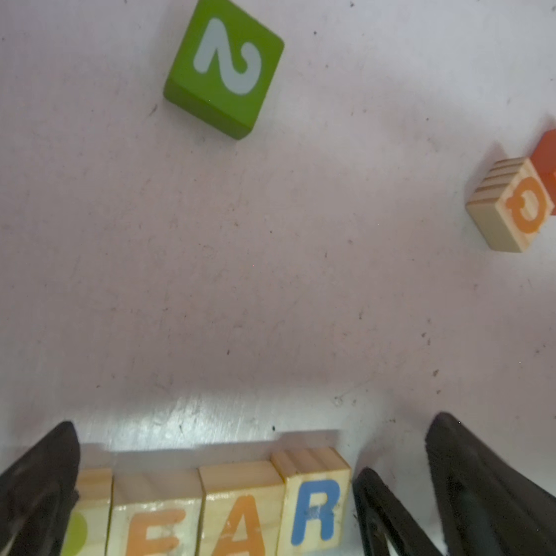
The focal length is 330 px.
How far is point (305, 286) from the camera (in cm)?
13.4
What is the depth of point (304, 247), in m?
0.133
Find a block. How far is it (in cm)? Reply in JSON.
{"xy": [238, 486], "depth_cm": 11.7}
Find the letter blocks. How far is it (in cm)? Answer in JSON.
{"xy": [174, 486], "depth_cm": 11.4}
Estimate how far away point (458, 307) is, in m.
0.163
